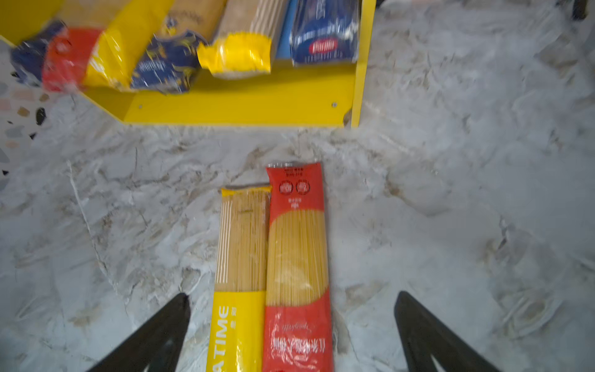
which way do i move the gripper sideways to line up with the yellow-ended pack at [240, 276]?

left

is the Barilla pack at [325, 31] sitting to the right of the fingers?

yes

Hey, if I want the gripper to keep clear of the red-ended pack at [298, 327], should it head down or up in the picture?

up

compared to the yellow-ended pack at [240, 276], is the Barilla pack at [325, 31] closer to or farther from the camera?

closer

